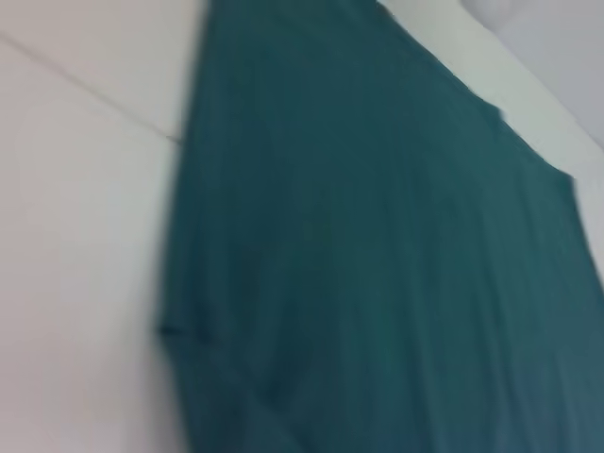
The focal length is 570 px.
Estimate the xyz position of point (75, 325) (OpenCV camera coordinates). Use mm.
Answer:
(-79, 34, 207)

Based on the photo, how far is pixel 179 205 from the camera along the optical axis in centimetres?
26.6

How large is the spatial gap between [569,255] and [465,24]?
34.7 centimetres

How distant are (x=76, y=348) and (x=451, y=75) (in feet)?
1.70

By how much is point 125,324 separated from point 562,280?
0.47 meters

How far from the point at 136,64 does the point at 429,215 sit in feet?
0.79

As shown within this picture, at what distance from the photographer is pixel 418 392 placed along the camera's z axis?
0.32 m

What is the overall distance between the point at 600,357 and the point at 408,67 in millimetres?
321

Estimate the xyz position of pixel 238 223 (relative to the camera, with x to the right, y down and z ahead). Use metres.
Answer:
(-0.029, -0.004, 0.285)

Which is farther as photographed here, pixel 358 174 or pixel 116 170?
pixel 358 174

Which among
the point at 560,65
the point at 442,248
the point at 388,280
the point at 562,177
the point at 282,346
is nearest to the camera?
the point at 282,346

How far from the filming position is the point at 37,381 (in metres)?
0.19

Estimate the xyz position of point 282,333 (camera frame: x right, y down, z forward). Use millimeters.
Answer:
(-6, 48, 269)

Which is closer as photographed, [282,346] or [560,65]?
[282,346]

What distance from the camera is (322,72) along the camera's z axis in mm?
423

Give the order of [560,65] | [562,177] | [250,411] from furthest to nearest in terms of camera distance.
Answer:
[560,65], [562,177], [250,411]

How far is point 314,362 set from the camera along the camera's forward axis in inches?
10.84

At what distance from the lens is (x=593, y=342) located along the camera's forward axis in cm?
53.8

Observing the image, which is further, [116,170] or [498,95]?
[498,95]

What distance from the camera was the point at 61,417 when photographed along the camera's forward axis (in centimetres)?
18.9

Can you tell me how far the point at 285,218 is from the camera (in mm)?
313

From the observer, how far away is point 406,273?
37.2 cm

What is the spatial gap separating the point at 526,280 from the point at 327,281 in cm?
25.8
